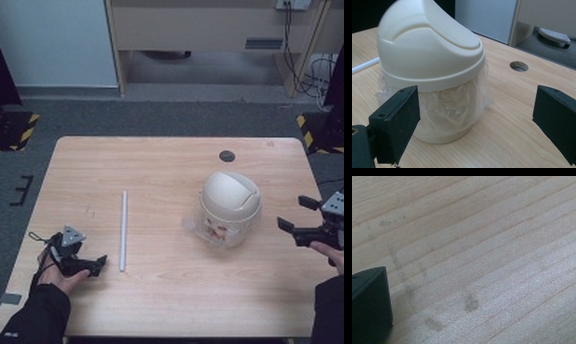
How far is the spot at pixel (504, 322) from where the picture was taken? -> 10.0 cm
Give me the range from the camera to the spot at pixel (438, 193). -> 13.0 cm
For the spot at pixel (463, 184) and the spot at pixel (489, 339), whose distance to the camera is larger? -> The spot at pixel (463, 184)
